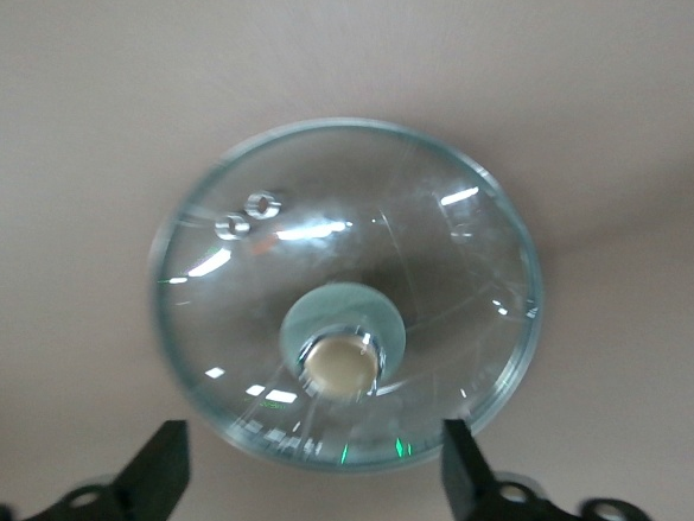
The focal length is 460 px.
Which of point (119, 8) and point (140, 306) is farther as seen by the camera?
point (140, 306)

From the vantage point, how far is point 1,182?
0.26m

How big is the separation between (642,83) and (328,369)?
218 millimetres

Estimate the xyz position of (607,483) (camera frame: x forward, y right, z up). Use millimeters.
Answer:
(322, 184, -157)

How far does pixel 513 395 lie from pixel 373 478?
0.376 feet

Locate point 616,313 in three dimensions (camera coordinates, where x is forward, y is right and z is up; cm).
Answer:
(27.9, 16.4, -3.3)

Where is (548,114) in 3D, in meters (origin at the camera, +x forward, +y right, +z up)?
(0.241, 0.106, 0.077)

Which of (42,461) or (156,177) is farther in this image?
(42,461)

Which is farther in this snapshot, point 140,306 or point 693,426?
point 693,426

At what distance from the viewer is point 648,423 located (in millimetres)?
305

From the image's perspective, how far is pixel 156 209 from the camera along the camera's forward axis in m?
0.26

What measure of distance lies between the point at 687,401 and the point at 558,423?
8.3 centimetres

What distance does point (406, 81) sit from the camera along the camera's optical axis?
0.775ft

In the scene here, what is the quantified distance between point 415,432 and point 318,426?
2.59 inches

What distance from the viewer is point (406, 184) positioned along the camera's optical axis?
0.25 metres

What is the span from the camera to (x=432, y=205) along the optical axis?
0.26 metres

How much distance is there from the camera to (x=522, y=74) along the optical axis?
0.23 metres

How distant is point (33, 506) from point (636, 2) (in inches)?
19.65

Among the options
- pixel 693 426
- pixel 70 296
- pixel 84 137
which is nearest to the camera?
pixel 84 137

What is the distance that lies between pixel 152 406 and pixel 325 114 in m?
0.22

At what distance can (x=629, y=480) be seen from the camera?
32.1cm

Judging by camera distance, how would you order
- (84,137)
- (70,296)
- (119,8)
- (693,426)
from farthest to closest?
(693,426) > (70,296) > (84,137) > (119,8)

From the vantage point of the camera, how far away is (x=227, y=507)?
1.104ft
